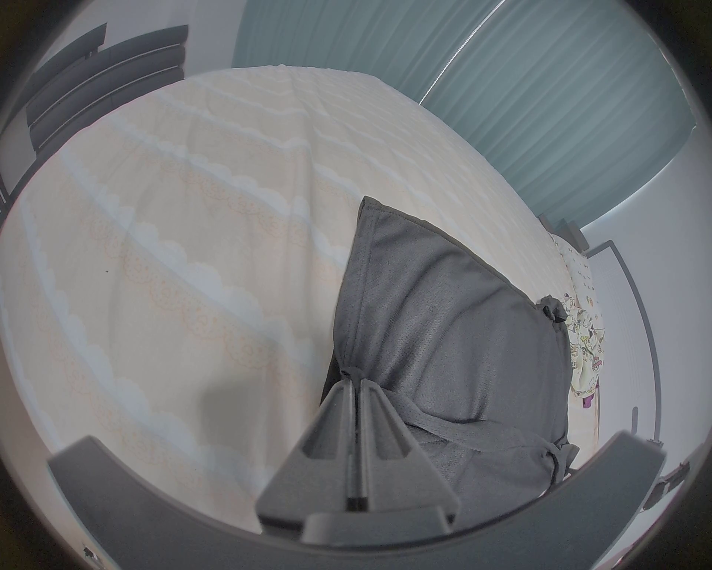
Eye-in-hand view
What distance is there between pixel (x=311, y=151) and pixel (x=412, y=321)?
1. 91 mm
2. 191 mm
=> 2. 191 mm
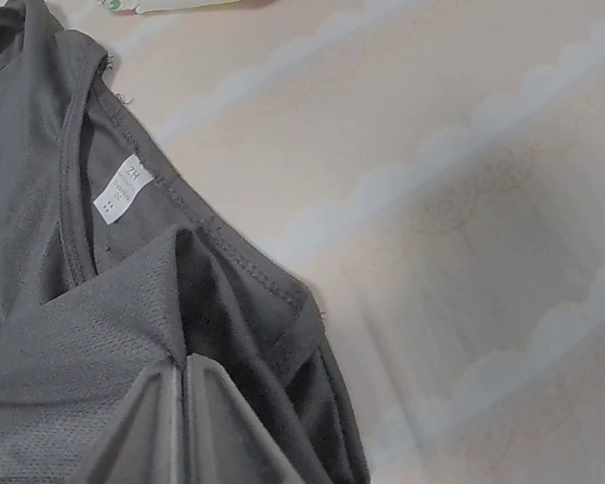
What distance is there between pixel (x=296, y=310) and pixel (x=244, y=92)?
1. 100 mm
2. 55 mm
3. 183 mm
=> 1. 100 mm
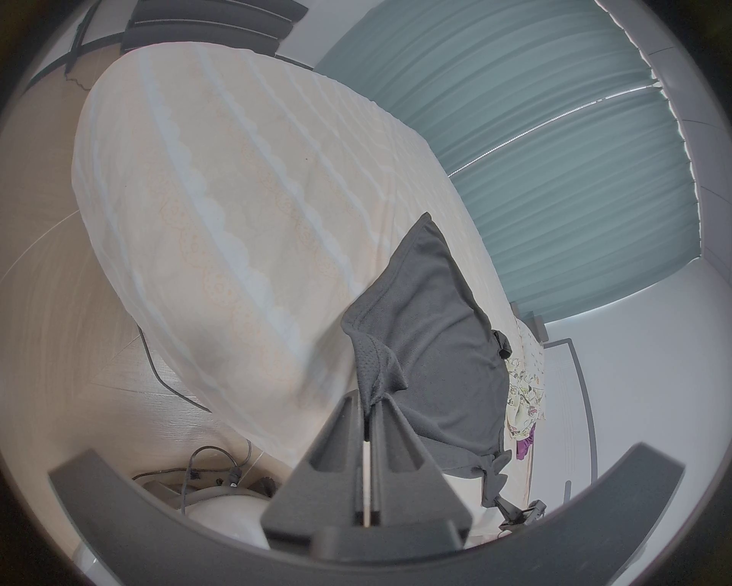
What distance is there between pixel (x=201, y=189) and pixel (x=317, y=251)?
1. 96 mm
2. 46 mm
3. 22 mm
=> 1. 96 mm
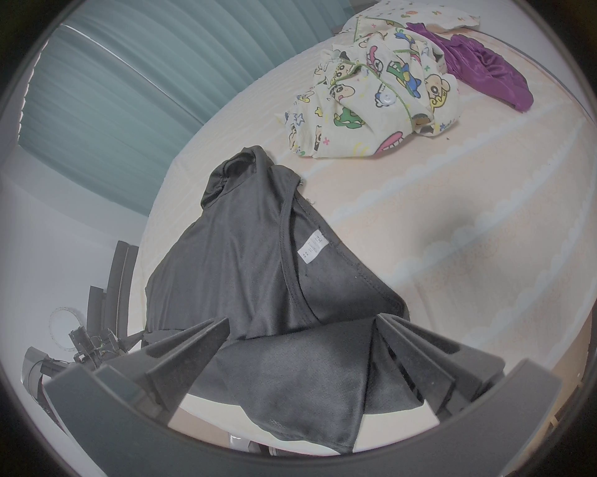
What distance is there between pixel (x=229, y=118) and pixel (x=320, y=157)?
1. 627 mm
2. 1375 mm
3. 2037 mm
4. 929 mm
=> 1. 627 mm
